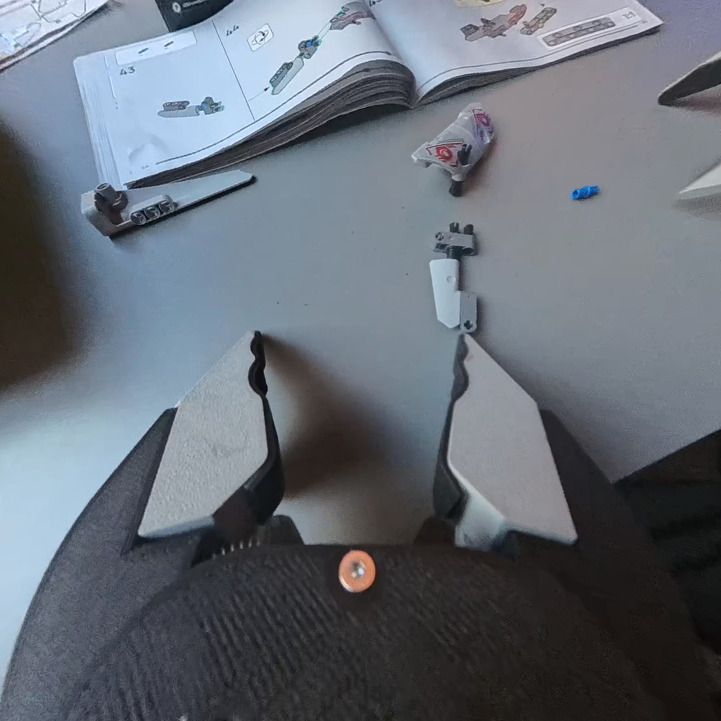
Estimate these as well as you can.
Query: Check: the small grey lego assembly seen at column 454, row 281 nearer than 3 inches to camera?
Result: nope
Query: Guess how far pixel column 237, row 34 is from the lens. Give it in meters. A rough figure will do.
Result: Around 0.20 meters.
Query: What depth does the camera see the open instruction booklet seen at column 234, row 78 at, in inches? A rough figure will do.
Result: It's roughly 7 inches from the lens.
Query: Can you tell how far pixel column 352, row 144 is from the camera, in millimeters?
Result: 186 millimeters, roughly.
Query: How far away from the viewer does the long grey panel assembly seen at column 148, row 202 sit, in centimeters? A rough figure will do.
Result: Its depth is about 16 centimeters.
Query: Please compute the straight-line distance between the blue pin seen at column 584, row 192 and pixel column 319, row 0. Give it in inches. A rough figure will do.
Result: Around 8 inches.
